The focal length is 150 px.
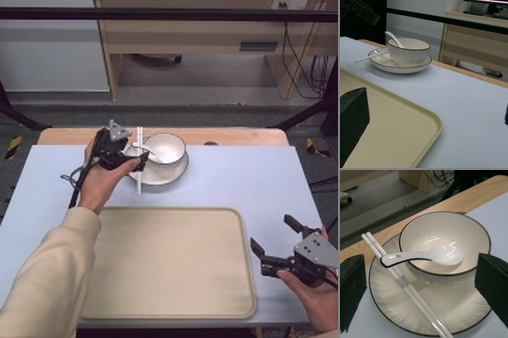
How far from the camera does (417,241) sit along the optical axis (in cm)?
22.6

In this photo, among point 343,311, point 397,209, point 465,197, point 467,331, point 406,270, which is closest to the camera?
point 343,311

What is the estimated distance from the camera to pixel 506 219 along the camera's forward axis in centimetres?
32.6

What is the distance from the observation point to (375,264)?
0.227m

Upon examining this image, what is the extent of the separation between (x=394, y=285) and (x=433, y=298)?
0.061m

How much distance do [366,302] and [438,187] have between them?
1.604 meters

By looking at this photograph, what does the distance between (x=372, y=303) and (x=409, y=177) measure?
170.5 centimetres

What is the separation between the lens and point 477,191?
43.3cm

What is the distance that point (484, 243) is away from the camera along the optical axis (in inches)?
7.97

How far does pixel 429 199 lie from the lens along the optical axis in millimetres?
1472

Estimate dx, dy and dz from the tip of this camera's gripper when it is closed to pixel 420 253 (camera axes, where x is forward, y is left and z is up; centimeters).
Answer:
(7.8, 0.0, 0.8)

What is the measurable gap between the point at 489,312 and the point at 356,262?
0.160 metres

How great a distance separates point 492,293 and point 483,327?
0.138 meters

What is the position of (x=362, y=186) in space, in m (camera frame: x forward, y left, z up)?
(1.698, 0.718, 0.793)

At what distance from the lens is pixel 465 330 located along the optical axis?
168 millimetres

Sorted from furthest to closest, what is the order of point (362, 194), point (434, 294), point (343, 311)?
1. point (362, 194)
2. point (434, 294)
3. point (343, 311)

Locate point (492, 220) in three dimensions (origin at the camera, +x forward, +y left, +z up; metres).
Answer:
(0.325, -0.136, 0.067)

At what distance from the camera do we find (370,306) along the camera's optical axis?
21.5 centimetres

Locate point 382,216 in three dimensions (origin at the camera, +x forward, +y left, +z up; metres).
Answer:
(1.331, 0.370, 0.337)

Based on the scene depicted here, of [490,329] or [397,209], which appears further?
[397,209]

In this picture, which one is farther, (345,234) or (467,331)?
(345,234)

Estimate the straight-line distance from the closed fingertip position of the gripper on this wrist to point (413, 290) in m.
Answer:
0.087

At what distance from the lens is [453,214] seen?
0.231 meters

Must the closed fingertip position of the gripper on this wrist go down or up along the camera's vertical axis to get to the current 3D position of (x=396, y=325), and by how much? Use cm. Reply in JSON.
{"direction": "down", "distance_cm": 7.4}

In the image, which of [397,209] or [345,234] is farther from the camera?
[397,209]

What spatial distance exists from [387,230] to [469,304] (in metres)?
0.237

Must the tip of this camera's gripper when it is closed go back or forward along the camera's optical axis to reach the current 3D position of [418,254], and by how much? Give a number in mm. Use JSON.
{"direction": "forward", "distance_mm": 74}
